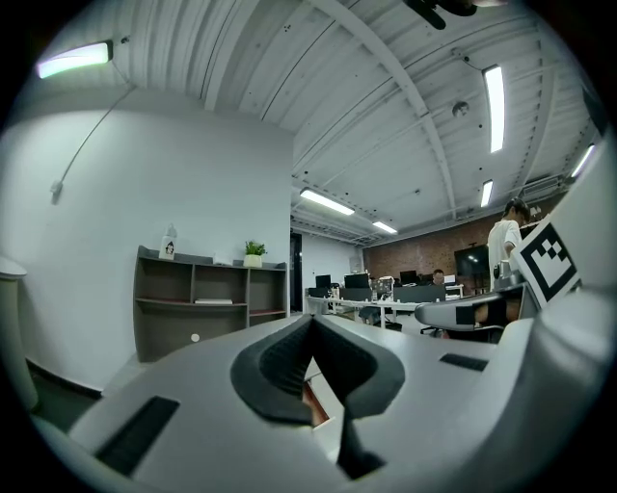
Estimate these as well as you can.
Q: Of the surface at (423, 148) and the surface at (434, 193), which one is farther from the camera?
A: surface at (434, 193)
Q: Find the distance between the surface at (256, 208) and the camera. Use m. Just the number.
A: 1.04
Q: What's the extra depth of the surface at (367, 306) beyond the surface at (281, 250) (m)? Just the number.
A: 1.82
Q: What's the depth of the surface at (228, 262) in this frame (m)? Just the number.
A: 0.76
Q: Please estimate how far the surface at (434, 193) lies from the surface at (367, 306). Use m. Just the number.
A: 2.89
